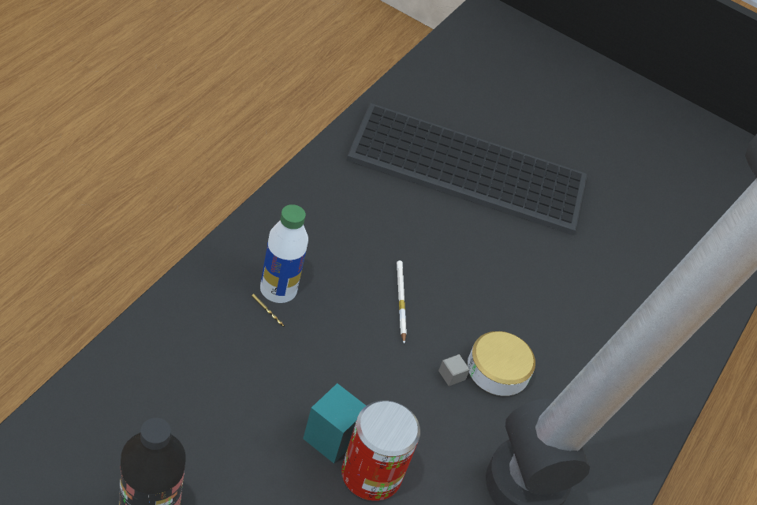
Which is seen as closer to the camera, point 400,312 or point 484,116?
point 400,312

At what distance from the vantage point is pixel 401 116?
1795mm

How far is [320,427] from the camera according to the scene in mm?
1359

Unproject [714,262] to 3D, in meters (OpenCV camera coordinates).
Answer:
(0.322, 0.009, 1.101)

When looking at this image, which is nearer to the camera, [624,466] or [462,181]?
[624,466]

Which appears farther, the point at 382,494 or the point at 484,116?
the point at 484,116

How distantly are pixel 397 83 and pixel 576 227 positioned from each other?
38.9cm

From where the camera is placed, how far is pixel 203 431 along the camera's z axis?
4.527 ft

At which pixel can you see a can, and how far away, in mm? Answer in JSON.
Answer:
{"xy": [501, 363], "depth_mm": 1489}

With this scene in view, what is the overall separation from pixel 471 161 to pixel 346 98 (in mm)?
1489

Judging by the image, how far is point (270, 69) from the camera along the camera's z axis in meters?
3.224

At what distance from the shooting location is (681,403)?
1.547m

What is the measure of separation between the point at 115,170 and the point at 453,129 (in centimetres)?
129.5

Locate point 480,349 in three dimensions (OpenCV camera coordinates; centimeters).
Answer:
(13.3, 12.7, 149.7)

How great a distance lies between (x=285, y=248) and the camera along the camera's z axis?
57.11 inches

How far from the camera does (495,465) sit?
1.385 meters

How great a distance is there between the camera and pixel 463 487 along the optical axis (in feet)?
4.585

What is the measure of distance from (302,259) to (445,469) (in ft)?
1.053
